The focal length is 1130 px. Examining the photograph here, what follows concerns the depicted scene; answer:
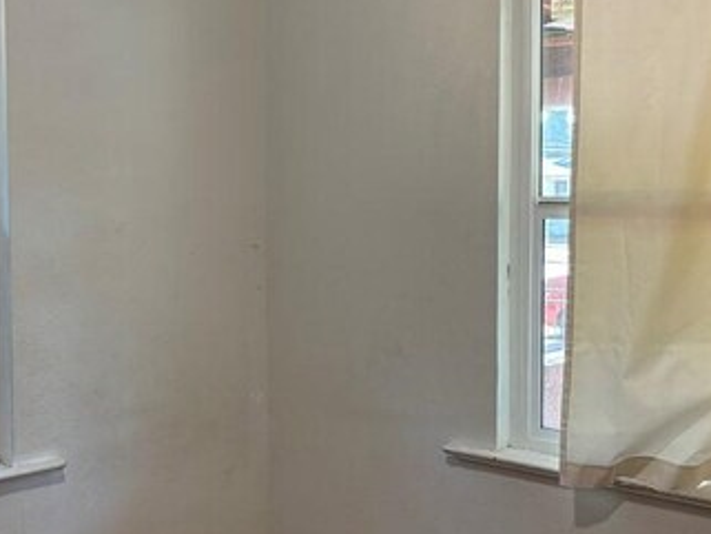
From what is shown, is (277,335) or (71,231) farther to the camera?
(277,335)

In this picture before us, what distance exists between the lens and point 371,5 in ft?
11.1

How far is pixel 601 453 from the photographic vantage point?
2898 mm

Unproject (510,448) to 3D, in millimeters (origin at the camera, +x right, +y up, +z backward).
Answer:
(428, -505, -3222)

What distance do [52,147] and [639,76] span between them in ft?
5.07

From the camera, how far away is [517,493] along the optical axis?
3151mm

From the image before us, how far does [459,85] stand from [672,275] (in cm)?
83

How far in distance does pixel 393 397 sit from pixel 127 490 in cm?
84

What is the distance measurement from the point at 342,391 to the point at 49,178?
1.13 metres

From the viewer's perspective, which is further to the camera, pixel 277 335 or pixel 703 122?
pixel 277 335

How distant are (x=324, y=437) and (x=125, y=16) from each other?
1437 millimetres

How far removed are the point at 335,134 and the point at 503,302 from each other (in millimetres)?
758

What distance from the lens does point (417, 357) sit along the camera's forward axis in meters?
3.36

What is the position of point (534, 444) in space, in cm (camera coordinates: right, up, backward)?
(49, -49, -321)

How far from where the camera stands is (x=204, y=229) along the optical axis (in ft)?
11.5

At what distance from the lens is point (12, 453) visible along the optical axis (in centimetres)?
301

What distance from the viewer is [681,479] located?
279cm

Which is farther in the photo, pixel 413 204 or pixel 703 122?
pixel 413 204

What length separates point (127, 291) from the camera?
3.29 m

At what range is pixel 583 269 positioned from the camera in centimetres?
290

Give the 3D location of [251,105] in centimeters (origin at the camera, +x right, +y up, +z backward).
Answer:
(-34, 52, -363)
